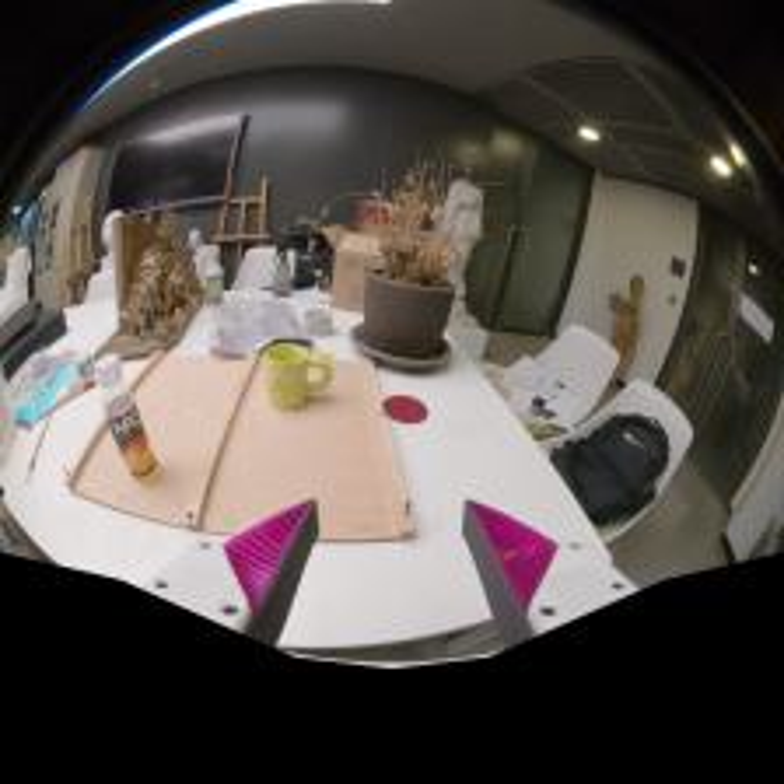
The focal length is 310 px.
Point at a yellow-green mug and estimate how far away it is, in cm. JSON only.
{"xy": [288, 365], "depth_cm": 48.5}
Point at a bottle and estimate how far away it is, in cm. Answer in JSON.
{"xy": [281, 281], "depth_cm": 105.9}
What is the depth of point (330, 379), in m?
0.558
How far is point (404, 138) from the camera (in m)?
2.028
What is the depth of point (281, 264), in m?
1.025
